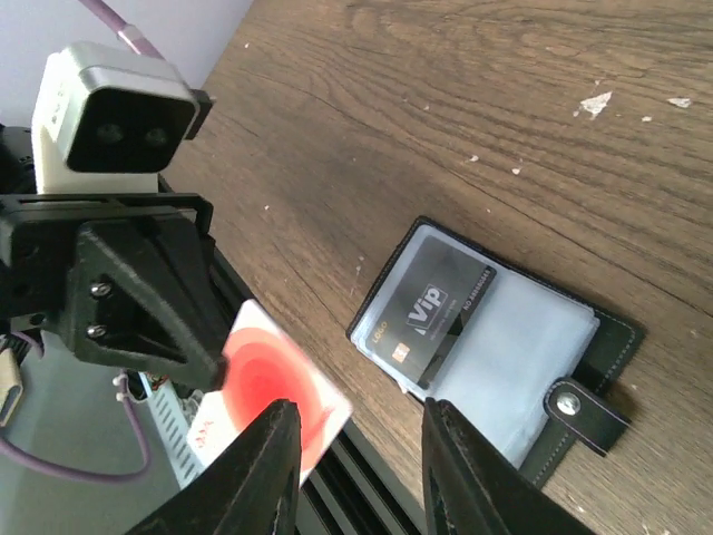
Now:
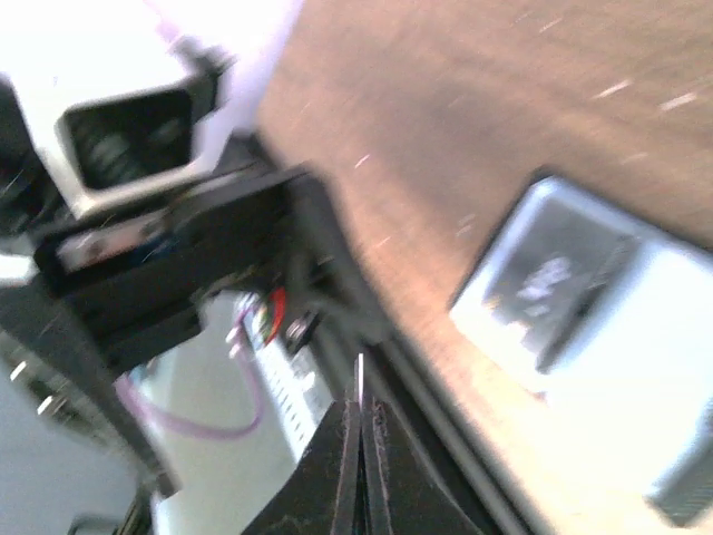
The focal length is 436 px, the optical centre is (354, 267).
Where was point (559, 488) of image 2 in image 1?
hidden
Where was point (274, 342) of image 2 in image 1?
[165, 385]
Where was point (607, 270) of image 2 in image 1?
[472, 295]
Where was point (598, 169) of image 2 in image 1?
[464, 219]
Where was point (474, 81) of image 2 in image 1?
[367, 146]
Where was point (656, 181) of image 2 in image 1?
[504, 228]
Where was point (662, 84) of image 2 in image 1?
[504, 158]
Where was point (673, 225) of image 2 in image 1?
[516, 261]
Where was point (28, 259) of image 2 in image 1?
out of view
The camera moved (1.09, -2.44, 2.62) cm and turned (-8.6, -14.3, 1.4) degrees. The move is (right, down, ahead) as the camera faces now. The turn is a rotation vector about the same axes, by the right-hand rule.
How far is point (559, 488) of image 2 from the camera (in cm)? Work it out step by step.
In image 1: hidden, so can't triangulate
Estimated depth ≈ 22.0 cm
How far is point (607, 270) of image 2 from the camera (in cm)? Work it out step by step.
In image 1: (472, 295)
Lens distortion: small
With the camera's turn undone = (472, 295) rotated by (8.6, 14.3, -1.4) degrees = (601, 224)
Parallax in y = 224 - 270 = -46 px
Pixels from centre = 224 - 267 = -43 px
Depth = (focal length * move down - pixels from centre * move ahead) / parallax = (436 * (-2.44) - (-43) * 2.62) / (-46) = (-1063.84 - (-112.66)) / (-46) = -951.18 / (-46) = 20.7 cm
